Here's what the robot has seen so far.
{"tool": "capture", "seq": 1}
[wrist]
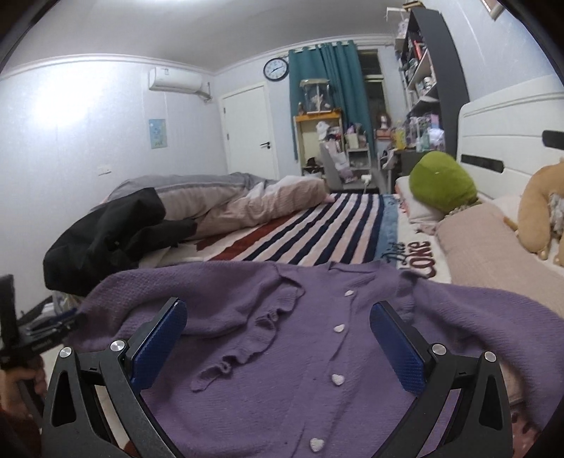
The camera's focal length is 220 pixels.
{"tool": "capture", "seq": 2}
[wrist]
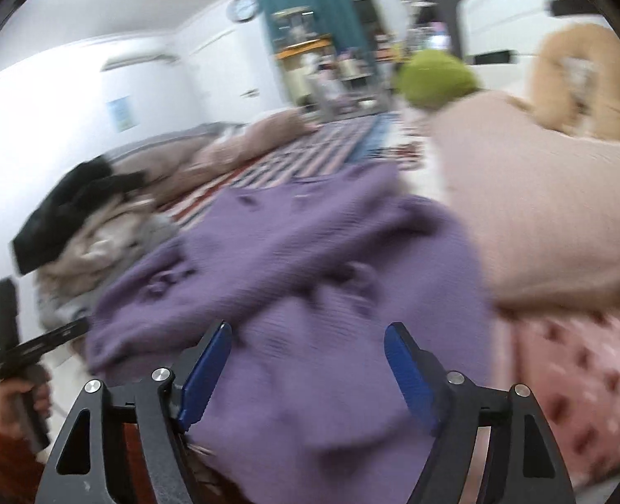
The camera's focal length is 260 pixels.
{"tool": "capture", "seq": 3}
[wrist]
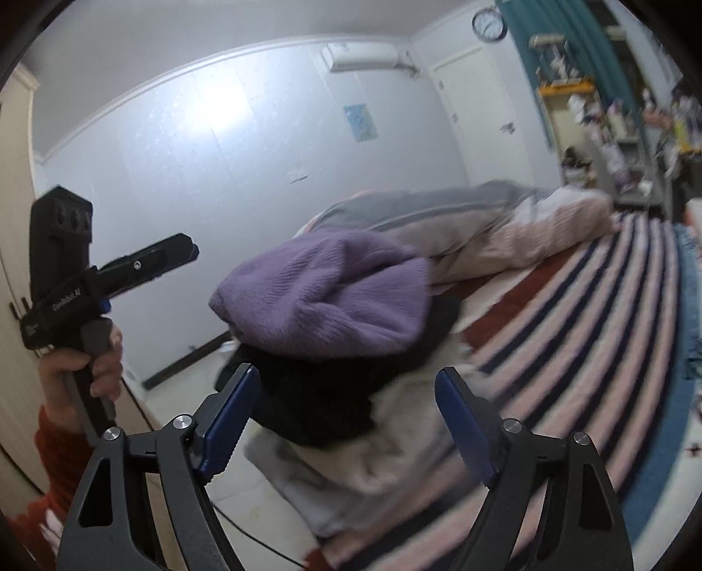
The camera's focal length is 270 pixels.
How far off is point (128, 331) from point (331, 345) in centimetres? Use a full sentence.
The distance of point (331, 345) from point (128, 331) is about 250.2 cm.
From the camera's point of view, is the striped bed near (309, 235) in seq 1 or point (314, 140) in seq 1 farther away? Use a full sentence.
When point (314, 140) in seq 1 and the striped bed near (309, 235) in seq 1 are compared by camera distance, the farther is point (314, 140) in seq 1.
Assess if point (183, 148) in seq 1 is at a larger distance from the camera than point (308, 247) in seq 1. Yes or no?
Yes
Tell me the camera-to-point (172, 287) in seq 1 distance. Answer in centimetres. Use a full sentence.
Measured from the camera, point (172, 287) in seq 1 is 29.4 cm away.
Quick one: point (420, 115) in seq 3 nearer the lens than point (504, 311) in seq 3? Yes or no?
No
